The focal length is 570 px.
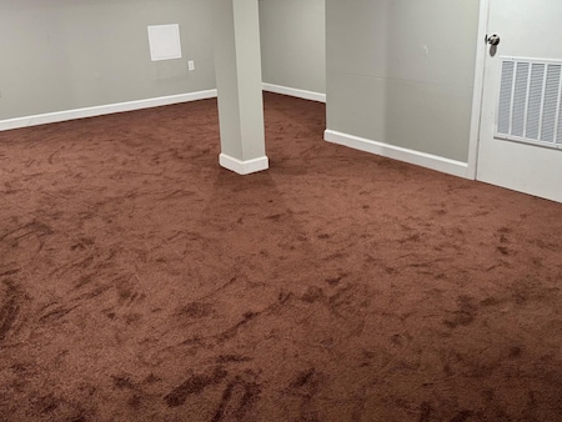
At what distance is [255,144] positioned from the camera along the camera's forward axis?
15.8 ft

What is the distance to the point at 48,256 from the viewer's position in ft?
11.4

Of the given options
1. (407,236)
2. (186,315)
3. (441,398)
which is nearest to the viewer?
(441,398)

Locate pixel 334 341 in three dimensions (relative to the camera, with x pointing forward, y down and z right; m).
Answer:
(2.60, 0.58, 0.24)

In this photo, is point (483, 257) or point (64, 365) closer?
point (64, 365)

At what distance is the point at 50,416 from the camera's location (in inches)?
87.6

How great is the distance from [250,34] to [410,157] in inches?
68.9

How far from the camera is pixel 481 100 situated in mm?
4338

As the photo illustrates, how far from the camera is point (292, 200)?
423 cm

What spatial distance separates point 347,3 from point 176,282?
3.22 meters

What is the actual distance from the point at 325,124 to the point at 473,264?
11.4ft

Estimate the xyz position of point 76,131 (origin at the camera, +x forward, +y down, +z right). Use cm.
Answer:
(637, -90, -232)

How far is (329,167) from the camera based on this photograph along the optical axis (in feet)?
16.2

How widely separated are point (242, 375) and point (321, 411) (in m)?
0.38

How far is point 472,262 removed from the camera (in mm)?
3256

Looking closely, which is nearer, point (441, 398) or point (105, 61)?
point (441, 398)

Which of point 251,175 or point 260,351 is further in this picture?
point 251,175

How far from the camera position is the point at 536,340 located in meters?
2.58

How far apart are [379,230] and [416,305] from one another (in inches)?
35.7

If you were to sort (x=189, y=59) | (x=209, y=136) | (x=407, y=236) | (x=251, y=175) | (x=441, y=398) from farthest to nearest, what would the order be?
(x=189, y=59), (x=209, y=136), (x=251, y=175), (x=407, y=236), (x=441, y=398)

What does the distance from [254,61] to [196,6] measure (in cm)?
335

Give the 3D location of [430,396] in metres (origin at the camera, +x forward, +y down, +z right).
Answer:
(2.26, 0.71, 0.58)

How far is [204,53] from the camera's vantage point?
7.70 m
